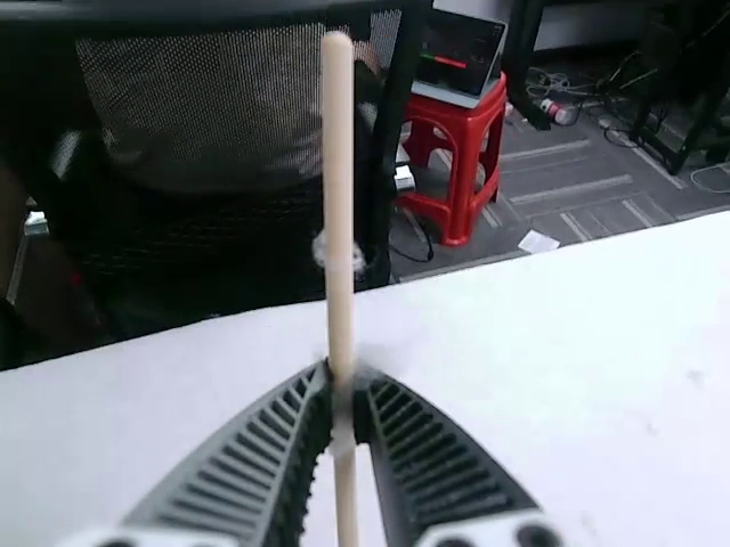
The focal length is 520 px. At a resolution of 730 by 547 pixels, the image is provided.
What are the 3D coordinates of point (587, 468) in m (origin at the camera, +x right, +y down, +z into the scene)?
(0.144, 0.123, 0.319)

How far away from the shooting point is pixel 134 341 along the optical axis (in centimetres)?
35.6

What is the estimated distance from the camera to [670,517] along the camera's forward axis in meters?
0.307

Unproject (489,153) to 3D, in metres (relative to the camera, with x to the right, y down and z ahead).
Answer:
(0.337, -0.283, 1.280)

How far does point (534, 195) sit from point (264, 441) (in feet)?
4.895

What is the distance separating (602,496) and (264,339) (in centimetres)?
23.3

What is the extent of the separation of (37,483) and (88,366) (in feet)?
0.243

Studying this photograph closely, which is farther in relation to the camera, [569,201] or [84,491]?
[569,201]

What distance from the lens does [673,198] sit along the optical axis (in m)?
1.492

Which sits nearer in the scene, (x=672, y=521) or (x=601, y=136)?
(x=672, y=521)

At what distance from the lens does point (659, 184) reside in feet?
4.996

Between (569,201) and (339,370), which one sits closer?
(339,370)

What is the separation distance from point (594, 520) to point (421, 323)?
15.6cm

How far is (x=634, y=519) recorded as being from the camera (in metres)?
0.305

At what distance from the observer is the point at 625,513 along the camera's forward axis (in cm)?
30.6

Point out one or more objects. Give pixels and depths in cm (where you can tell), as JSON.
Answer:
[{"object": "bench", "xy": [593, 332], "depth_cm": 37.1}, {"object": "mesh-backed chair", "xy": [207, 125]}, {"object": "red stool", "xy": [456, 148]}, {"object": "single chopstick", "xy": [337, 194], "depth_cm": 12.1}]

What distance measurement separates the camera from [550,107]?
5.534ft

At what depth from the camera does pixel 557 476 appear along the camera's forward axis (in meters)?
0.316
